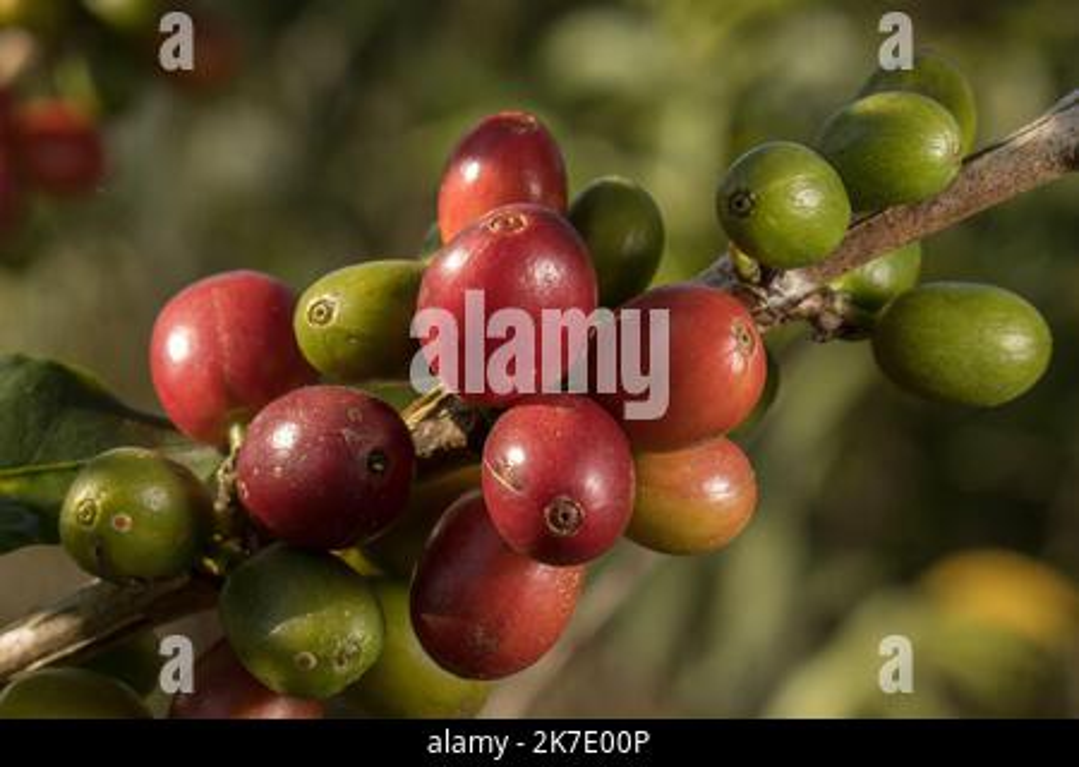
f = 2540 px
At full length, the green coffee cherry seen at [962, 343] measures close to 1.5 cm.
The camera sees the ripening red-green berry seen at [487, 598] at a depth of 20.3 cm.
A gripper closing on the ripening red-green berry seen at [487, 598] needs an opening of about 1.3 cm.
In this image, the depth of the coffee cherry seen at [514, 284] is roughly 19.6 cm.
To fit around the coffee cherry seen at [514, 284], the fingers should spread 1.3 cm.
